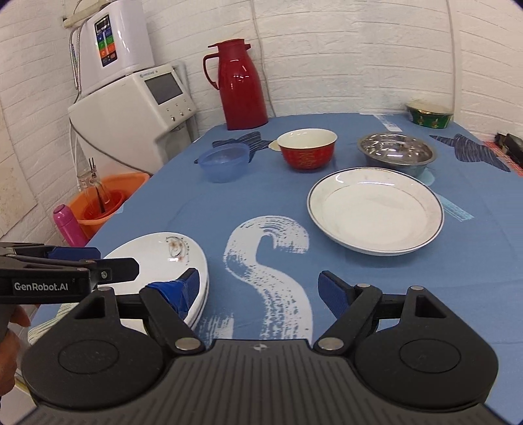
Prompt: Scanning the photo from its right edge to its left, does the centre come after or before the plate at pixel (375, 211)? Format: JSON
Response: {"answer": "after"}

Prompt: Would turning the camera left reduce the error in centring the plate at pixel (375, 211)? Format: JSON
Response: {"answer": "no"}

